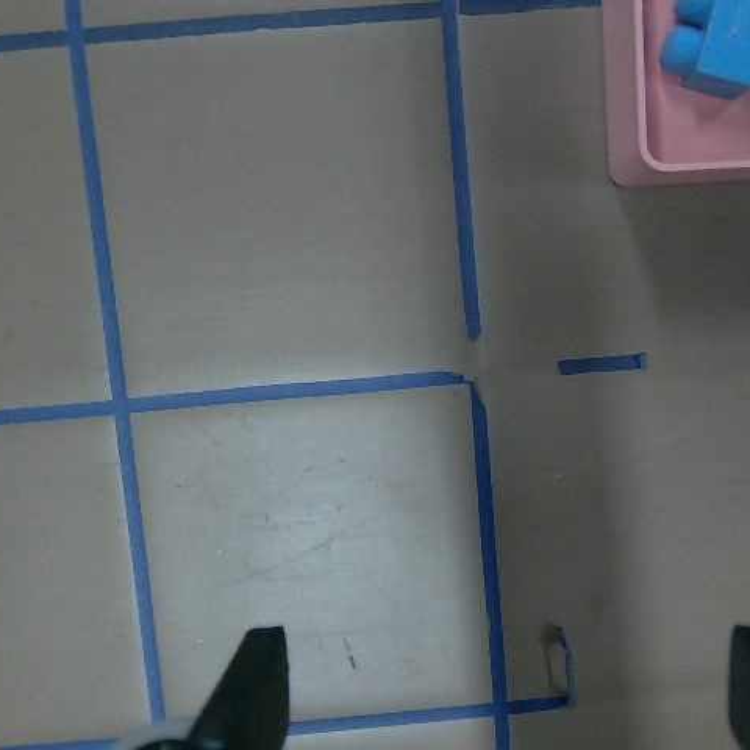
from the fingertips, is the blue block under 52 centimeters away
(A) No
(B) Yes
B
